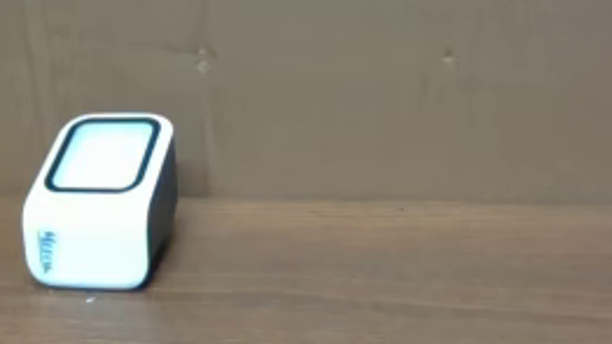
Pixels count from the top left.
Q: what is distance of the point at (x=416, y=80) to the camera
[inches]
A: 24.1 inches
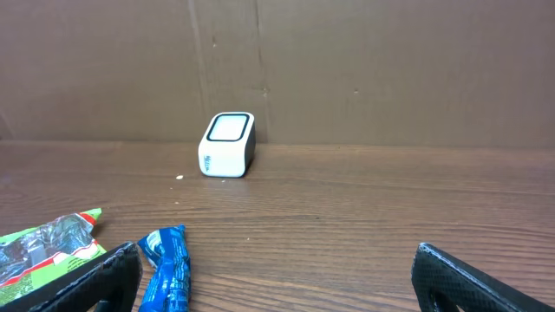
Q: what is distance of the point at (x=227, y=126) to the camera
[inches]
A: 21.7 inches
